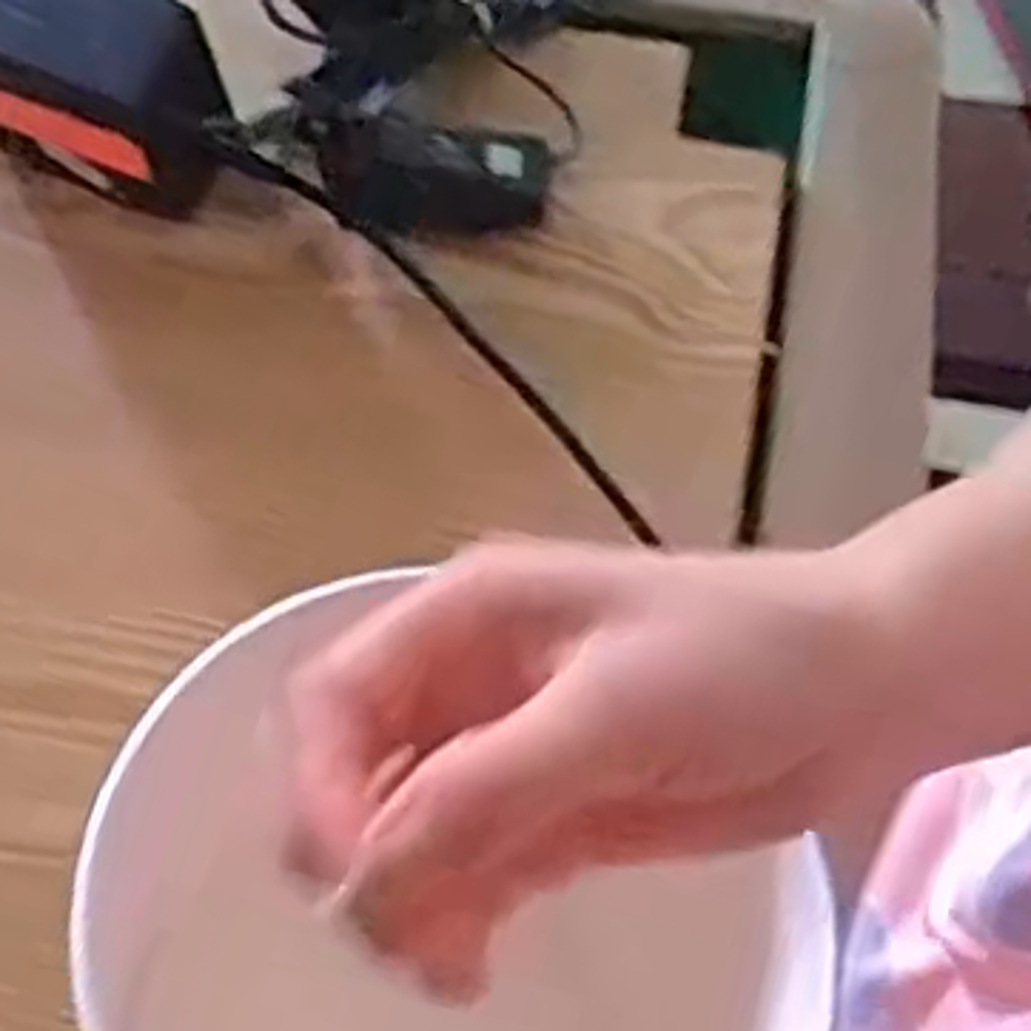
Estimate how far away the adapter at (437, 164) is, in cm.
56.4
